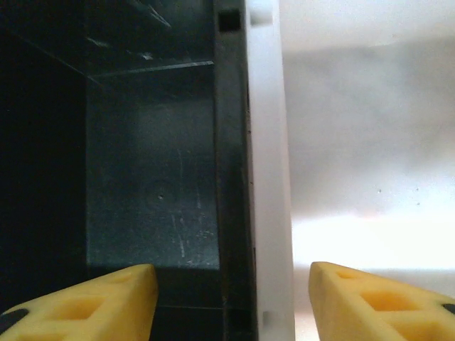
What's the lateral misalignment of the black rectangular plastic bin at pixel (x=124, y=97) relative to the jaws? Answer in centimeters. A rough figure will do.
left by 7
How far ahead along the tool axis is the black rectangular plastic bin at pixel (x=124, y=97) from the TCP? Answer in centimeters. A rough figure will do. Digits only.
10
